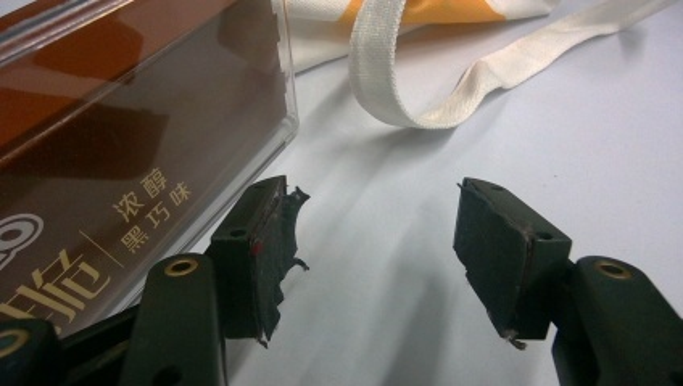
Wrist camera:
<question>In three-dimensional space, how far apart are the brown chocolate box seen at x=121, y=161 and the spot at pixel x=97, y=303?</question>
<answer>4.1 cm.</answer>
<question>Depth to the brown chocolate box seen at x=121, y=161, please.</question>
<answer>8.5 cm.</answer>
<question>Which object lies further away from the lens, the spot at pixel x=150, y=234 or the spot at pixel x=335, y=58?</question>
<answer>The spot at pixel x=335, y=58.</answer>
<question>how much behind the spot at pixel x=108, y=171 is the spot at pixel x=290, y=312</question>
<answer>2.6 cm.</answer>
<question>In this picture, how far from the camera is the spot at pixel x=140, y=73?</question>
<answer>8.0 cm.</answer>
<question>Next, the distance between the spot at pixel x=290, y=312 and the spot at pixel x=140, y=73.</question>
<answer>7.7 cm.</answer>
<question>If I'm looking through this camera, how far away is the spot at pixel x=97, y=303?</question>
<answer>9.4 cm.</answer>
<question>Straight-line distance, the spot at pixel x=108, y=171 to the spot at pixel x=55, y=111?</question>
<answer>1.8 cm.</answer>
